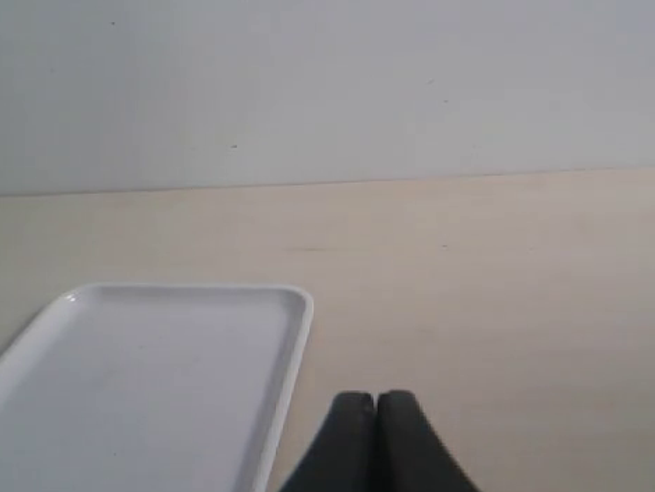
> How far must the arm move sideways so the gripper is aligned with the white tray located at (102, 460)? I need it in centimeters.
14.5 cm to the left
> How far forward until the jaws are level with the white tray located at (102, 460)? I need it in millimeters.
216 mm
